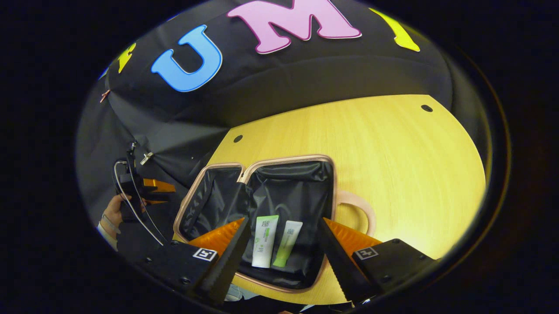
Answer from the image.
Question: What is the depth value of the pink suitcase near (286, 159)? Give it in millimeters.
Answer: 314 millimeters

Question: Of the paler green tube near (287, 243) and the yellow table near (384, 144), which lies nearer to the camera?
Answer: the paler green tube

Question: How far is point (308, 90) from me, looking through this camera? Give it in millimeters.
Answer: 461 millimeters

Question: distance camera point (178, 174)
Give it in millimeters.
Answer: 672 millimeters

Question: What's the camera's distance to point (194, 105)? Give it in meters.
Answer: 0.503 meters

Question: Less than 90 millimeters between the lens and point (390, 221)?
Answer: nope

